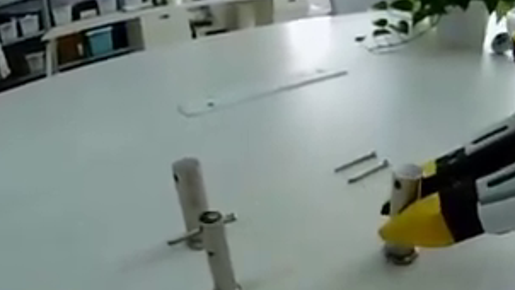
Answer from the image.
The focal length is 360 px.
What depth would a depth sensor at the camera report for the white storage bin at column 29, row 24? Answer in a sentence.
It's roughly 4.001 metres from the lens.
